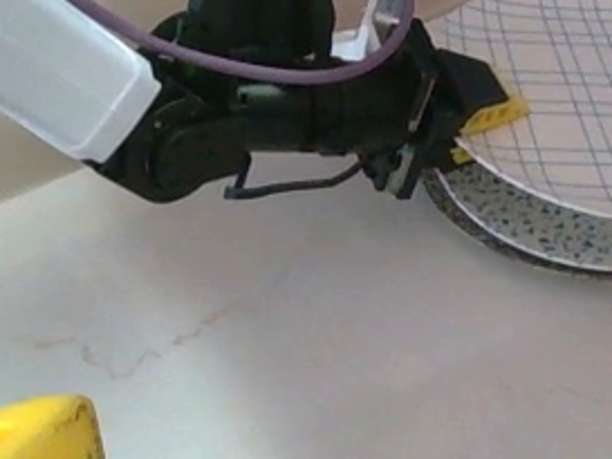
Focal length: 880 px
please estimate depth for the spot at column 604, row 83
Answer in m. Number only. 0.585
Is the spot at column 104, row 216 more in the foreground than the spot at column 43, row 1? No.
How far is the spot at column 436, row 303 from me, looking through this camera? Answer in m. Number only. 0.563
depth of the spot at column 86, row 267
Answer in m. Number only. 0.633
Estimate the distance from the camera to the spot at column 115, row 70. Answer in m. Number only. 0.393
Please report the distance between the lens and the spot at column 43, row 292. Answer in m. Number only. 0.625
